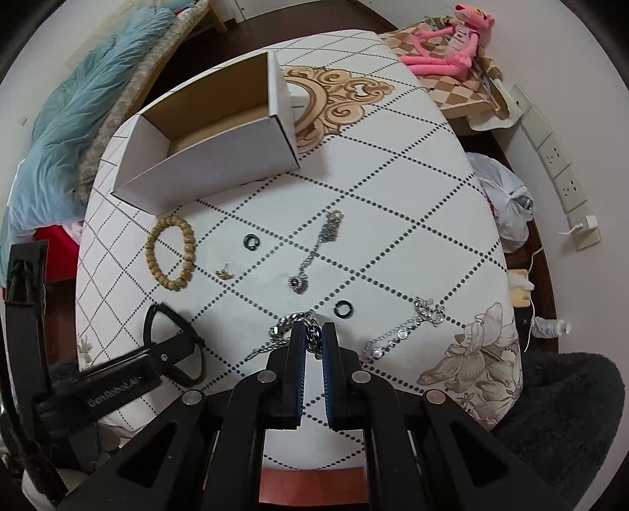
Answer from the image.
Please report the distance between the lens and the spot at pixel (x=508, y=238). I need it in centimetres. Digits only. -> 44.4
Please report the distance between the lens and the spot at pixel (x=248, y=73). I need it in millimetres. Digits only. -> 188
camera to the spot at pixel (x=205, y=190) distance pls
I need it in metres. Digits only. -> 0.209
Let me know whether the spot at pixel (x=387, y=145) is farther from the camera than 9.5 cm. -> yep
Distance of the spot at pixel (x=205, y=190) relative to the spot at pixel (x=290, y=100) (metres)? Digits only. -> 0.140
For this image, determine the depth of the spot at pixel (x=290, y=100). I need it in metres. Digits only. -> 0.228
